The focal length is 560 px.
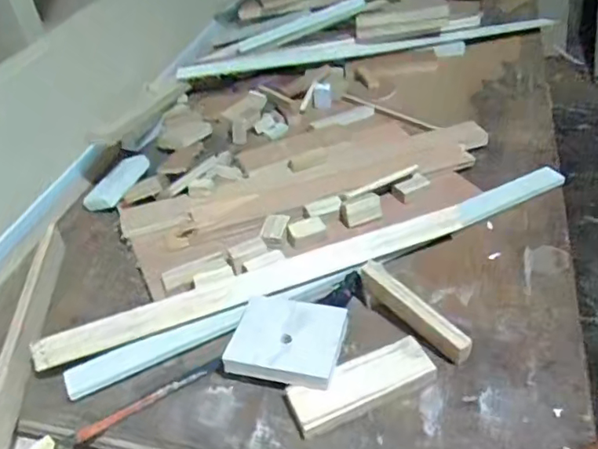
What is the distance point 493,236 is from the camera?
663mm

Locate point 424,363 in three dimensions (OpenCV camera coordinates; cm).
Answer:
(11.5, 12.7, 51.4)

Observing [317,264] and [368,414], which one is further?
[317,264]

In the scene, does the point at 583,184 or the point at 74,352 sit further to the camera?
the point at 583,184

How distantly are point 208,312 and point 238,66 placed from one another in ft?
2.500

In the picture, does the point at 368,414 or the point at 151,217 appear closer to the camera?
the point at 368,414

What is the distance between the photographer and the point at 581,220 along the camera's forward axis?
2.131 m

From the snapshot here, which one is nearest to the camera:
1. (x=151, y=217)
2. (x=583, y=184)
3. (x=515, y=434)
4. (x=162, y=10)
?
(x=515, y=434)

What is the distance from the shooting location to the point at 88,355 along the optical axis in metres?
0.553

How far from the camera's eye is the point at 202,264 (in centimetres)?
64.2

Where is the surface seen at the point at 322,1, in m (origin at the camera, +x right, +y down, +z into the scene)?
(0.052, -0.487, 1.226)

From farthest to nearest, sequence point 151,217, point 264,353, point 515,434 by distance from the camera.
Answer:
point 151,217
point 264,353
point 515,434

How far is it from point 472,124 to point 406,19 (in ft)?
1.315

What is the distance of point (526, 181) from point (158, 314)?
47.6 cm

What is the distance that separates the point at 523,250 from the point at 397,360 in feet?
0.775

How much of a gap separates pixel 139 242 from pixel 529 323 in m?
0.462

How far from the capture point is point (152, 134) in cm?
91.1

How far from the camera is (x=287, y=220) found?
0.673m

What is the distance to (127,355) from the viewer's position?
55.8cm

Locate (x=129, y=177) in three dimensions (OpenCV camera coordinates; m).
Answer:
(-0.247, -0.069, 0.814)

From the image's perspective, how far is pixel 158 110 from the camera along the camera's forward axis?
0.954 m

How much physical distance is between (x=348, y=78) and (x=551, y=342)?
63.5 cm

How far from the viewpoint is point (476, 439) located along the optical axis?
0.470m
